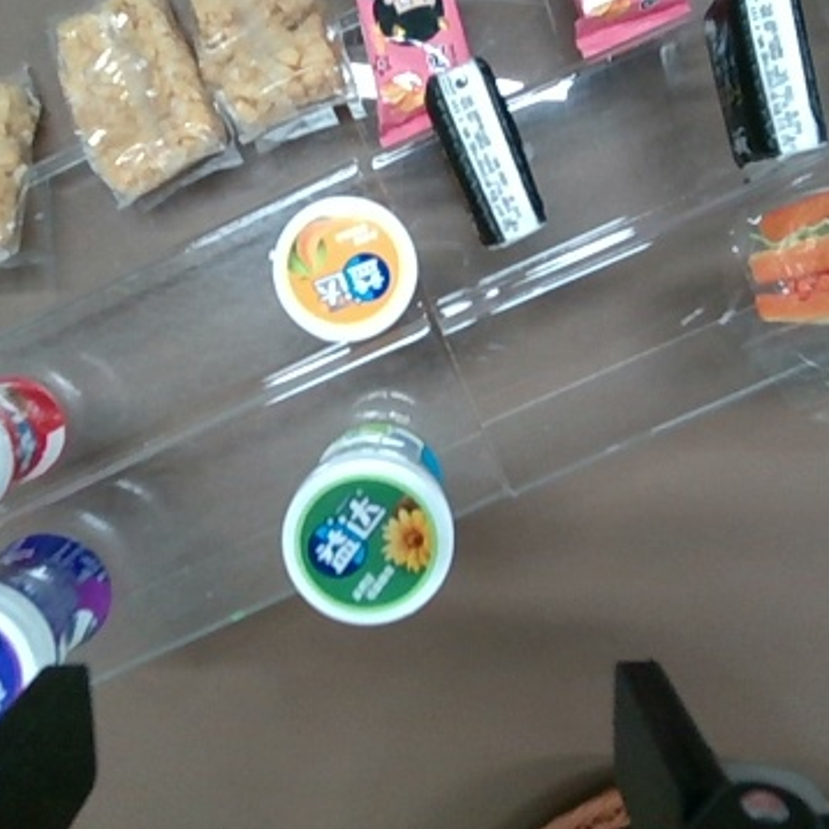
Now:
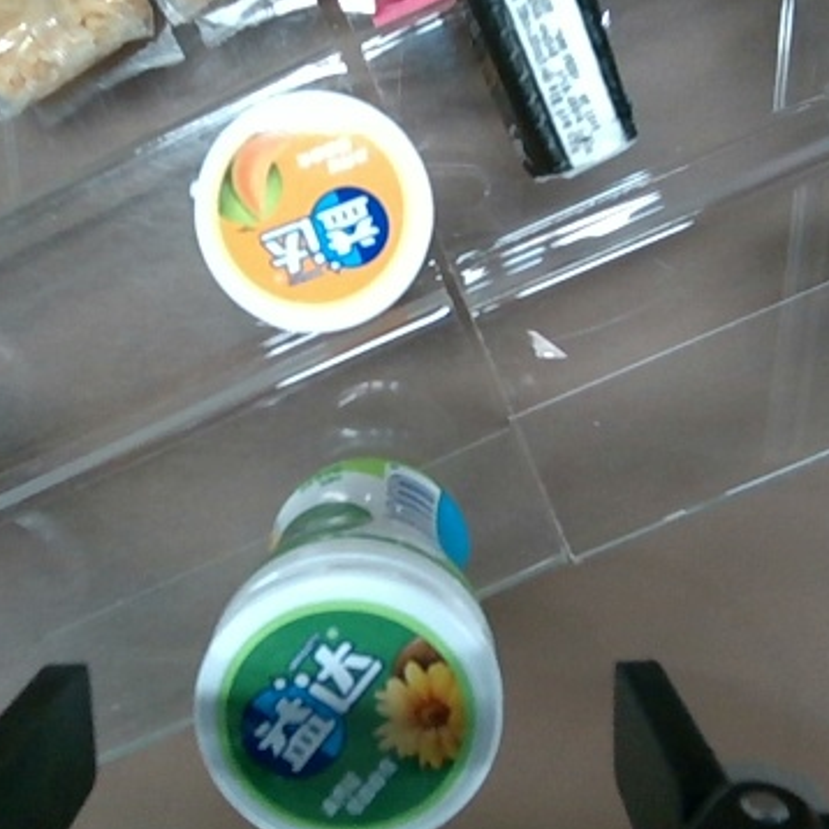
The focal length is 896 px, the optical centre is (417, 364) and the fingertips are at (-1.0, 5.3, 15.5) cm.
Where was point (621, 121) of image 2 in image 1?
[535, 211]
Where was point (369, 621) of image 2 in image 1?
[380, 486]
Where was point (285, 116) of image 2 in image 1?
[328, 211]
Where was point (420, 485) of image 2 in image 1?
[409, 433]
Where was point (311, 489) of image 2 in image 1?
[342, 438]
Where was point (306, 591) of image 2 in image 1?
[345, 469]
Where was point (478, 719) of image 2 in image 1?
[439, 542]
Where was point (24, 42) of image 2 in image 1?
[139, 156]
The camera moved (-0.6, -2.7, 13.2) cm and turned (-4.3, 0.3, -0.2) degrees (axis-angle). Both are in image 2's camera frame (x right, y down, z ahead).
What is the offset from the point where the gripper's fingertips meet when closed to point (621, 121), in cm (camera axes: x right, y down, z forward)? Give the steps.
Match in image 1: (535, 211)
Lens distortion: small
With the camera's turn undone = (535, 211) rotated by (4.3, -0.3, 0.2) degrees = (533, 141)
Shift in x = 533 - 621 = -88 px
Pixels from centre = 533 - 417 = 116 px
Depth = (focal length * move right - pixels from centre * move ahead) / shift = (896 * (-0.6) - 116 * 13.2) / (-88) = (-537.6 - 1531.2) / (-88) = -2068.8 / (-88) = 23.5 cm
Right of the camera = (x - centre x) * depth / focal length = (621 - 417) * 23.5 / 896 = 5.4 cm
Down from the camera = (y - centre y) * depth / focal length = (121 - 364) * 23.5 / 896 = -6.4 cm
Offset = (right, down, depth) - fingertips = (5.4, -6.4, 23.5) - (-1.0, 5.3, 15.5) = (6.4, -11.7, 8.0) cm
Between the fingers? no
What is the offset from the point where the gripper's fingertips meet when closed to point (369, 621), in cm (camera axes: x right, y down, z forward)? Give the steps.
Match in image 1: (380, 486)
Lens distortion: small
With the camera's turn undone = (380, 486) rotated by (4.3, -0.3, 0.2) degrees = (375, 418)
Shift in y = 418 - 621 = -203 px
Pixels from centre = 418 - 364 = 54 px
Depth = (focal length * move down - pixels from centre * move ahead) / shift = (896 * (-2.7) - 54 * 13.2) / (-203) = (-2419.2 - 712.8) / (-203) = -3132 / (-203) = 15.4 cm
Right of the camera = (x - centre x) * depth / focal length = (369 - 417) * 15.4 / 896 = -0.8 cm
Down from the camera = (y - centre y) * depth / focal length = (621 - 364) * 15.4 / 896 = 4.4 cm
Offset = (right, down, depth) - fingertips = (-0.8, 4.4, 15.4) - (-1.0, 5.3, 15.5) = (0.2, -0.9, -0.1) cm
Between the fingers? yes
